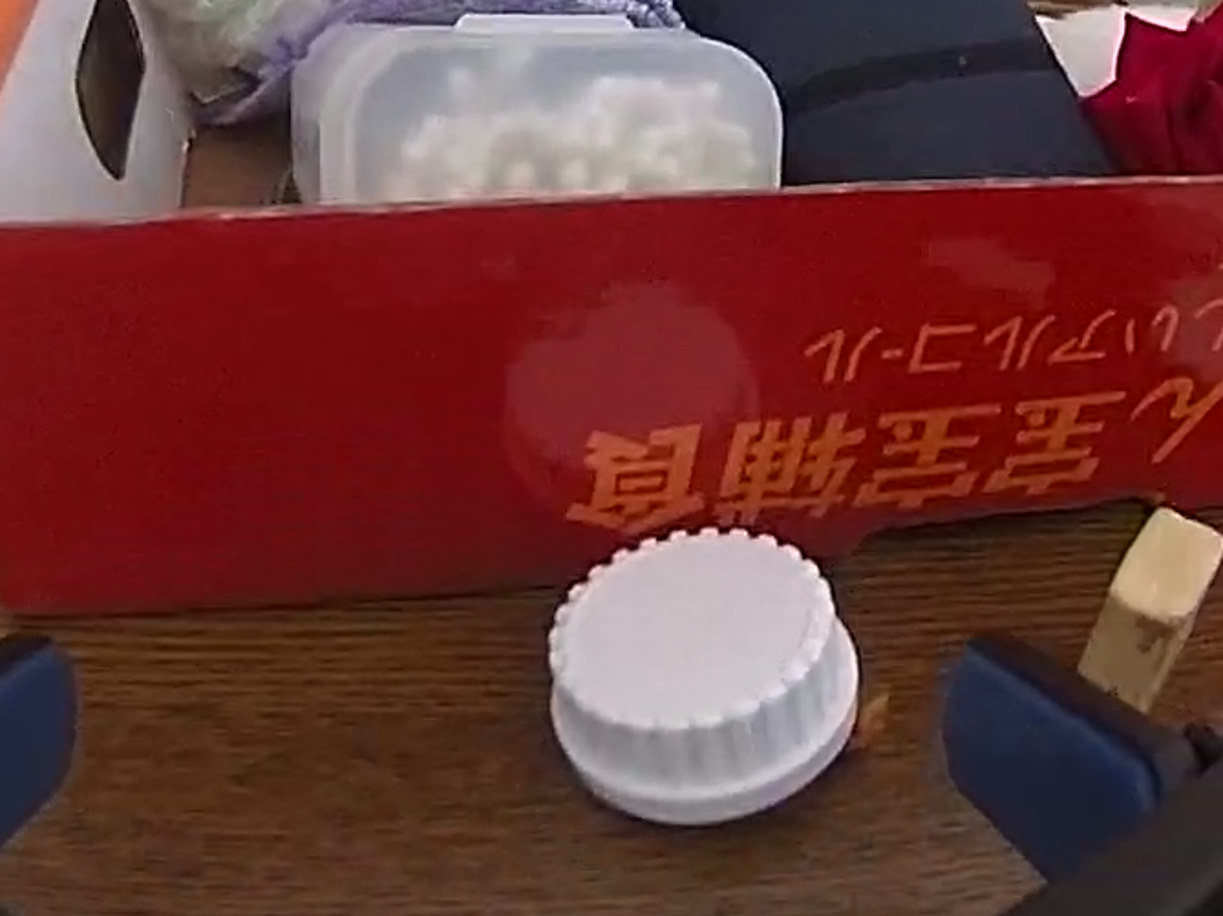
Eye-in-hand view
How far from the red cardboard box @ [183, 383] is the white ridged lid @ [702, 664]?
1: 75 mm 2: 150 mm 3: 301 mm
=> 1
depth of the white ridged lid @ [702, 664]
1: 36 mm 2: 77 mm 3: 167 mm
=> 3
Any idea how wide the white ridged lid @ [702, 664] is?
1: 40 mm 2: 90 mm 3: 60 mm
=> 1
